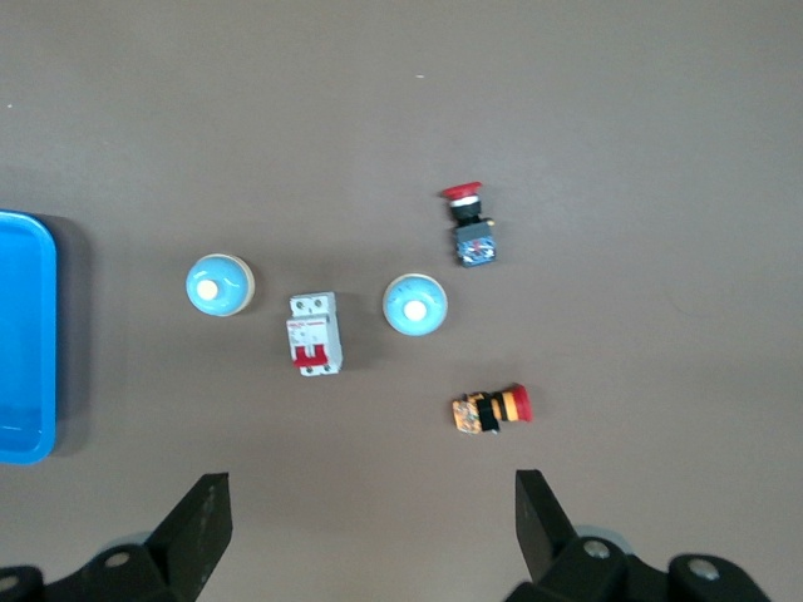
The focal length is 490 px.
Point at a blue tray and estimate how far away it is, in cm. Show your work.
Pixel: (26, 241)
Opposite edges: (28, 216), (28, 463)
Size in the image = 463 - 216 = 247 px
Real size ≈ 25.7 cm
Distance from the camera = focal length · real size / size in the image = 490 · 25.7 / 247 = 51.0 cm
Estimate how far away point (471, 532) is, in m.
0.542
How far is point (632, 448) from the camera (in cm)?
52.2
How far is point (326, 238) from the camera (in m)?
0.494
